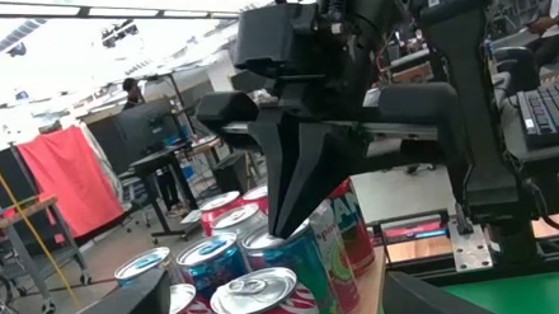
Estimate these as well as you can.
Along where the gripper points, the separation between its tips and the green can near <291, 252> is 16.5 cm.
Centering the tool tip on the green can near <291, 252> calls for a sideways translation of 2.5 cm to the right.
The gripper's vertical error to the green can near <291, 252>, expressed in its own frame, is 6.6 cm down.
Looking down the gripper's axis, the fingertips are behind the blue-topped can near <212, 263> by 17.8 cm.
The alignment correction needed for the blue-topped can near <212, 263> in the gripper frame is 3.1 cm to the left and 8.2 cm down.
